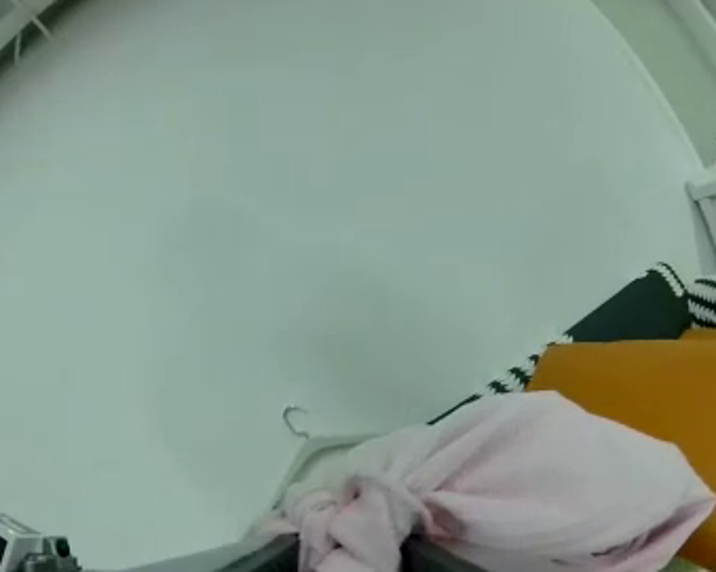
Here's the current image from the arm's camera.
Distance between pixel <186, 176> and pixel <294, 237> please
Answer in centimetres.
35.0 centimeters.
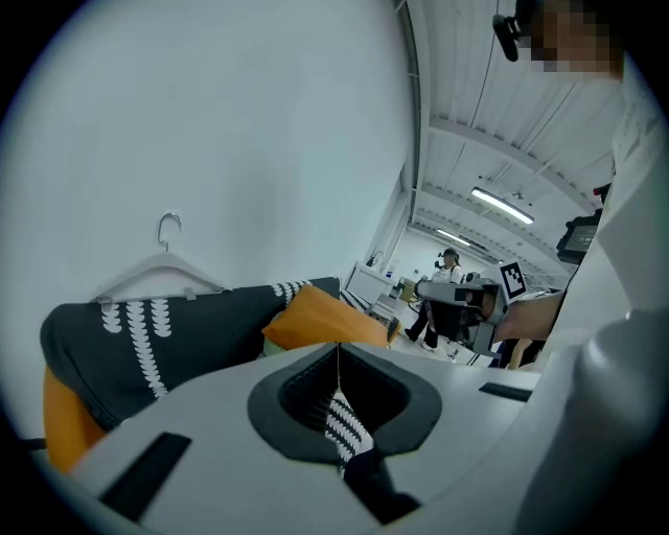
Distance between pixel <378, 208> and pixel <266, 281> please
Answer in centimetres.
143.9 centimeters.
